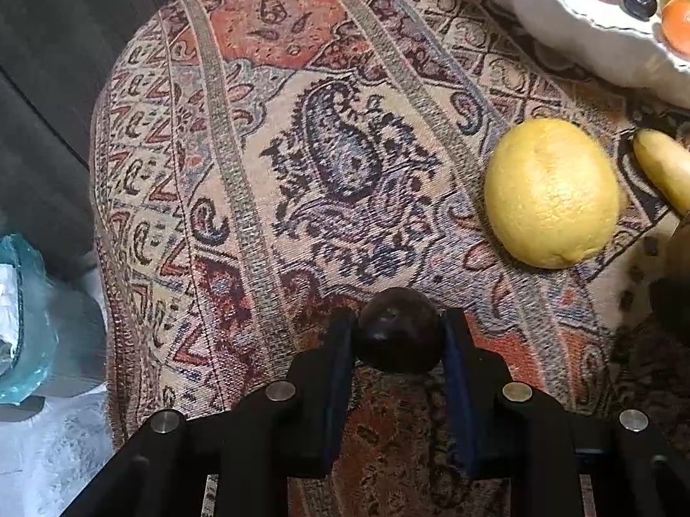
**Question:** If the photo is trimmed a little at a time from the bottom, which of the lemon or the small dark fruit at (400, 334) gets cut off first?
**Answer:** The small dark fruit

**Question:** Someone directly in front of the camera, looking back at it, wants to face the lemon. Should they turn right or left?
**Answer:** Left

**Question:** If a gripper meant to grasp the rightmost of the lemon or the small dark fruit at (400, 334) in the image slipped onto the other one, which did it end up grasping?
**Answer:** The small dark fruit

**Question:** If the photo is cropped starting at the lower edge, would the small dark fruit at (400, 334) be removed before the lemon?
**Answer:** Yes

